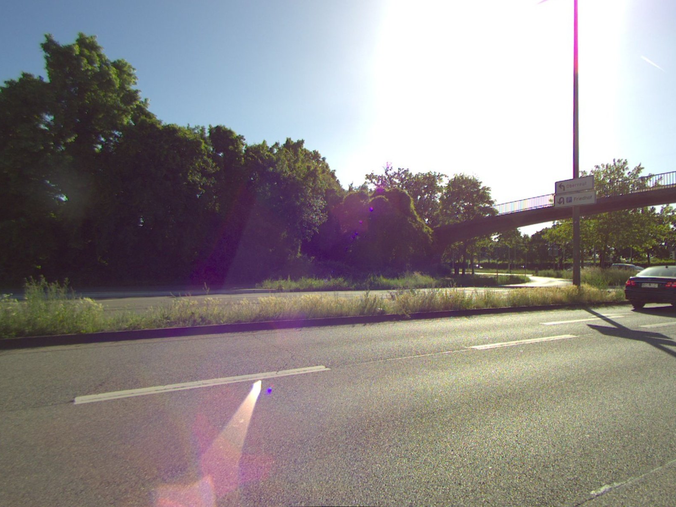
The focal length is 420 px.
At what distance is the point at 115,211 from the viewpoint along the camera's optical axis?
23.2 meters

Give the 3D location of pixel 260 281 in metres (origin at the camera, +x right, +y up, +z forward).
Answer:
(-5.32, -1.88, 28.80)

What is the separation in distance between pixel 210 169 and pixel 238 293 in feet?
32.6

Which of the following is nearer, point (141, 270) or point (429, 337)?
point (429, 337)

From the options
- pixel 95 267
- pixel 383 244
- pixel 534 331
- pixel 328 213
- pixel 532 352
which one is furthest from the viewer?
pixel 328 213

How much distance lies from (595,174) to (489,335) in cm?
3787

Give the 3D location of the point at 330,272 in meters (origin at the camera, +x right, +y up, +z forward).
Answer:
(-0.58, -1.42, 32.31)

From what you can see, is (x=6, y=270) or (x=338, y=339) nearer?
(x=338, y=339)

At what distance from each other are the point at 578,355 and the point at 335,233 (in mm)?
37169

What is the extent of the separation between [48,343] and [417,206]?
162 feet

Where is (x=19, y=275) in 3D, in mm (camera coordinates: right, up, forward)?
(-17103, -1135, 22410)

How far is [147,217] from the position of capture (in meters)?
23.4

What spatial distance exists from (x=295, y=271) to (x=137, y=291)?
10785 millimetres

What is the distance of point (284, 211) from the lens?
30.0 metres

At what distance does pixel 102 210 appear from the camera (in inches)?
894

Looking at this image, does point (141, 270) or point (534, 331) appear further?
point (141, 270)

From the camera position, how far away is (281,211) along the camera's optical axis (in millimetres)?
30001

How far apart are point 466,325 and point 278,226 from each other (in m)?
21.2

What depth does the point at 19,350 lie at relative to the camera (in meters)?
6.73

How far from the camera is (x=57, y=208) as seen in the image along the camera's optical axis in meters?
25.5

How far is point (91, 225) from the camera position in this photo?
22.8m

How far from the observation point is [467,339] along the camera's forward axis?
848cm

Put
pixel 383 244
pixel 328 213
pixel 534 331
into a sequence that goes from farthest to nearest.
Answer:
pixel 328 213 → pixel 383 244 → pixel 534 331
